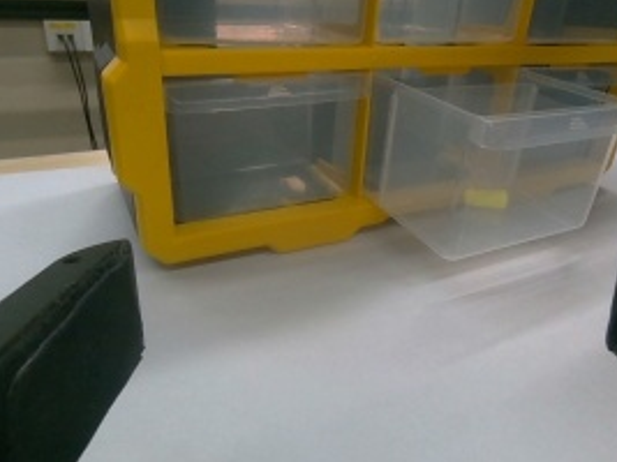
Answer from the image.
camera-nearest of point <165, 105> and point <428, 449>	point <428, 449>
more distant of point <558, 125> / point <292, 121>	point <292, 121>
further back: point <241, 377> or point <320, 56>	point <320, 56>
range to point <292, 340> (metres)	0.24
